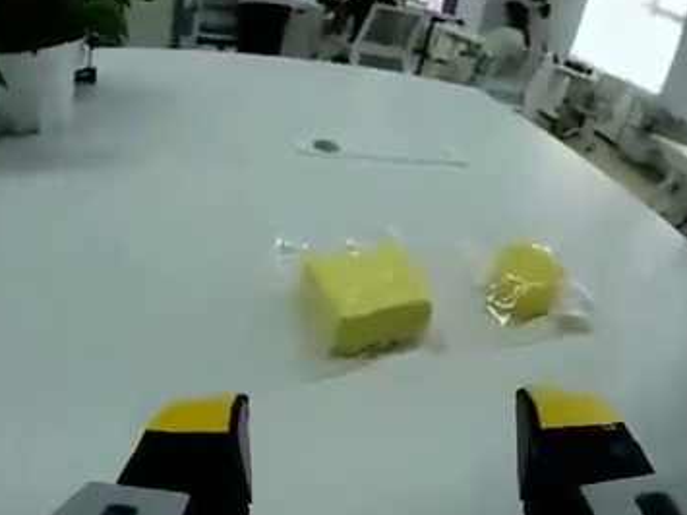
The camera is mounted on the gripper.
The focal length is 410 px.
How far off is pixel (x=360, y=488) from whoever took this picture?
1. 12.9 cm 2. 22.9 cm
2.
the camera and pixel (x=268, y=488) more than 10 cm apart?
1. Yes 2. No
1.
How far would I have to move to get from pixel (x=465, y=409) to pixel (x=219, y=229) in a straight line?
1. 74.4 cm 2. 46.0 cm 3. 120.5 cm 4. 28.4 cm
4.
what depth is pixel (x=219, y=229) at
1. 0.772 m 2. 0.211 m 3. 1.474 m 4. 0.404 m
4.
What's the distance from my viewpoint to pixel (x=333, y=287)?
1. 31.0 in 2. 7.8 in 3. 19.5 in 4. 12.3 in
4.
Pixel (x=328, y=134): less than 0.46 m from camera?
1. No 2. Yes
1.
